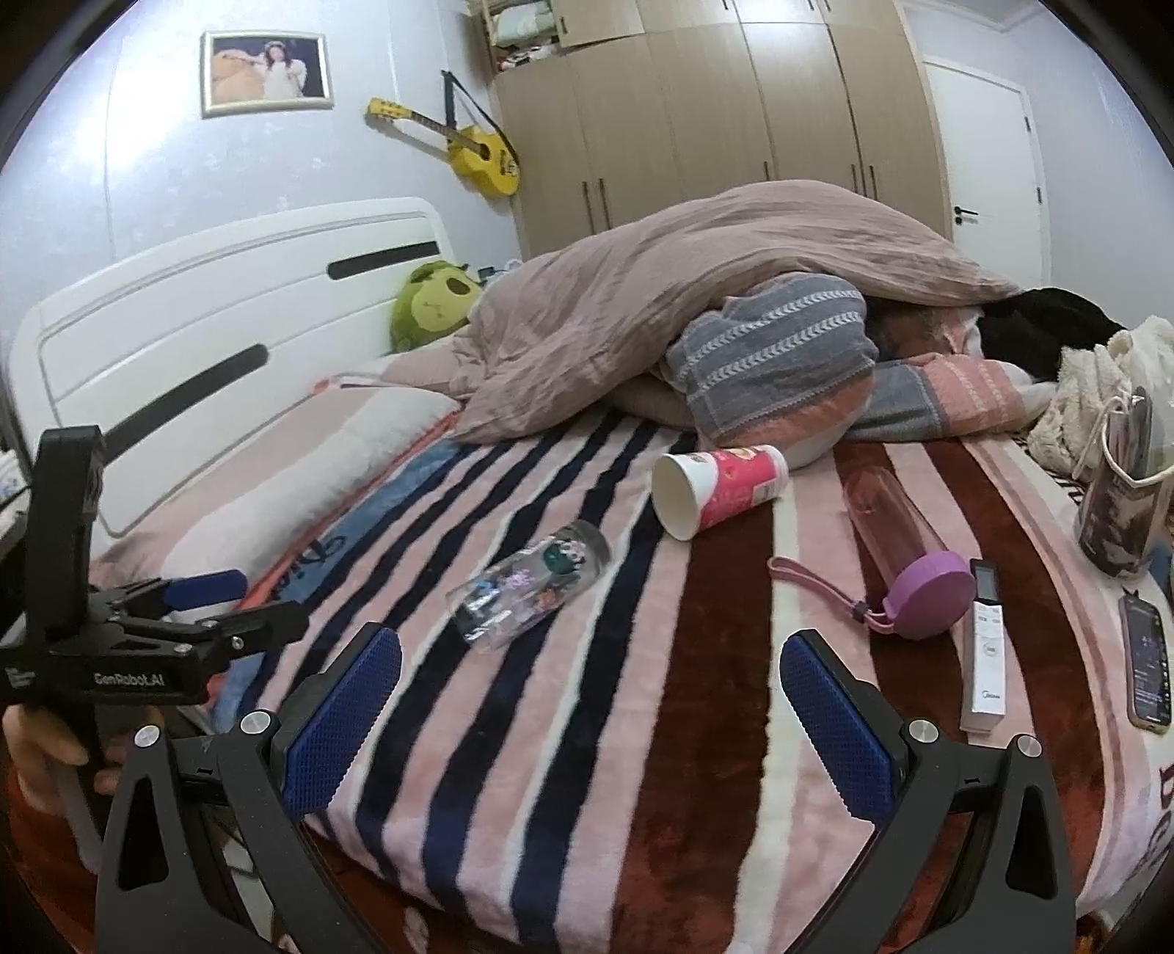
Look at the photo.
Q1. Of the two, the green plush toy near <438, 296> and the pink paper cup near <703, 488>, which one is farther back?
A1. The green plush toy

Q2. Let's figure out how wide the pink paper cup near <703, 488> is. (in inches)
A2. 2.5 in

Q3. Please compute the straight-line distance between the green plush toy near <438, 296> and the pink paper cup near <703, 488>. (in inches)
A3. 45.0 in

